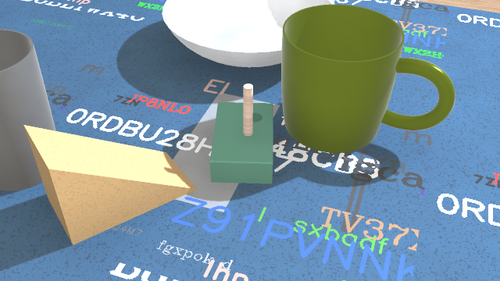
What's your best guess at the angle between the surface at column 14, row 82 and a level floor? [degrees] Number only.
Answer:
90
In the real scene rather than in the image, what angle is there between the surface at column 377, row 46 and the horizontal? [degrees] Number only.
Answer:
89
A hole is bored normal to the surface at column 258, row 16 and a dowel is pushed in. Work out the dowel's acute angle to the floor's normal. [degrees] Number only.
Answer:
29
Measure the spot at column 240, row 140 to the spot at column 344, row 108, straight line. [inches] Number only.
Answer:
2.7
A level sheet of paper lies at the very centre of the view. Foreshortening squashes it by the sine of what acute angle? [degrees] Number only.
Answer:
40
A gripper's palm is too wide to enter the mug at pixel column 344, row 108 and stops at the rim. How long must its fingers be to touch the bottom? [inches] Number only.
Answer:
2.6
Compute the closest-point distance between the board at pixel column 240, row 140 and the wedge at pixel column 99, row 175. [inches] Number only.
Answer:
0.4
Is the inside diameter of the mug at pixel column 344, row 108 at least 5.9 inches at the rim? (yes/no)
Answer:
no
